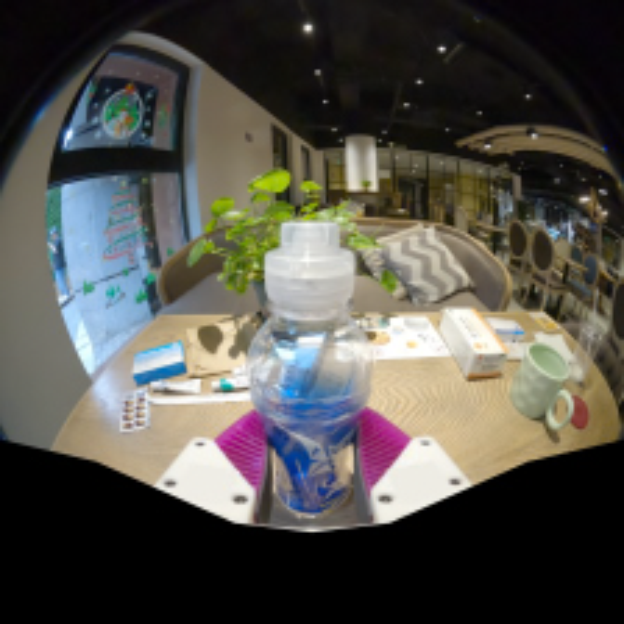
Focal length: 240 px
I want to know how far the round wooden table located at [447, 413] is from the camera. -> 271 mm
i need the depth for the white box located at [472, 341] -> 328 mm
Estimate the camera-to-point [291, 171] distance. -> 3957 mm
